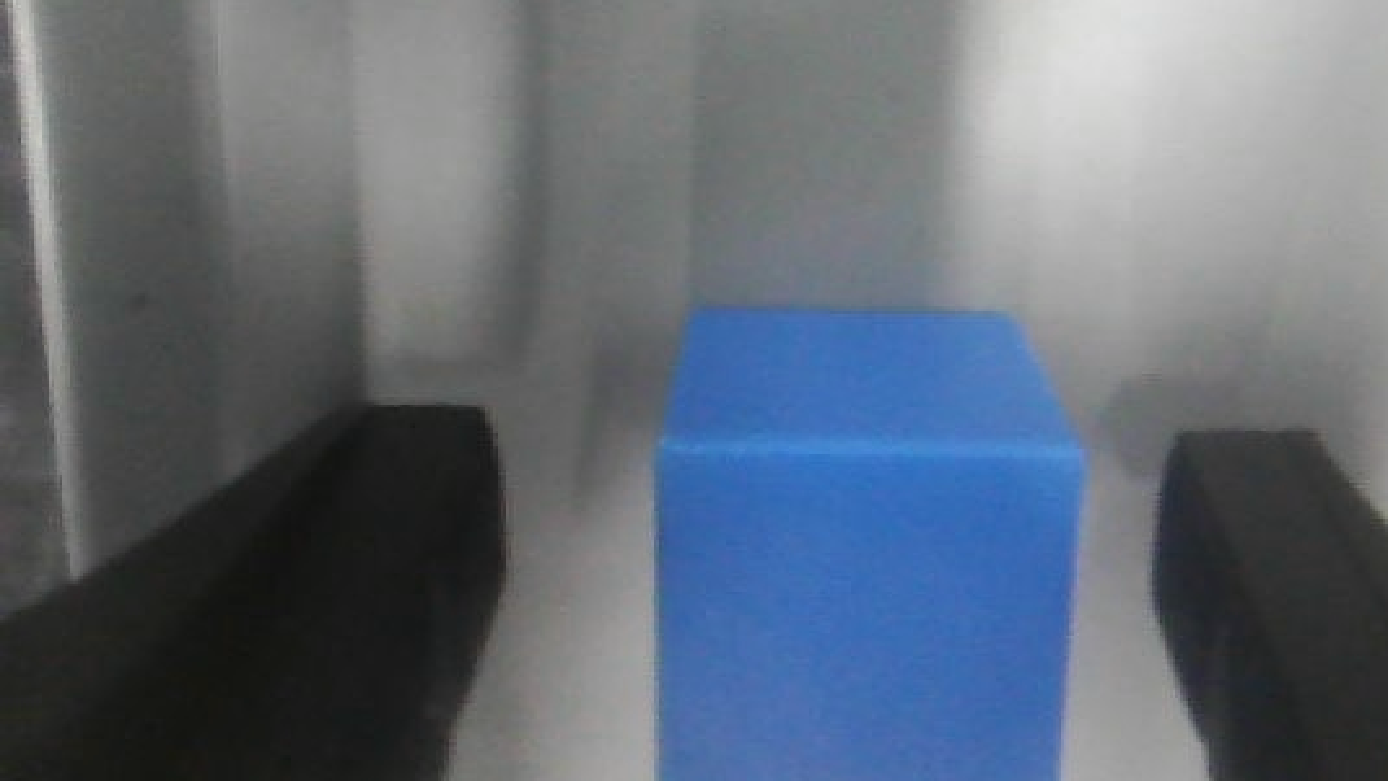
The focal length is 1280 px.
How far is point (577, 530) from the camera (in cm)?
13.4
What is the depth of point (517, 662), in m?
0.14
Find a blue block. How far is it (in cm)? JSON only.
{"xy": [873, 470], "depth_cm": 9.8}
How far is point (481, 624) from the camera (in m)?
0.11
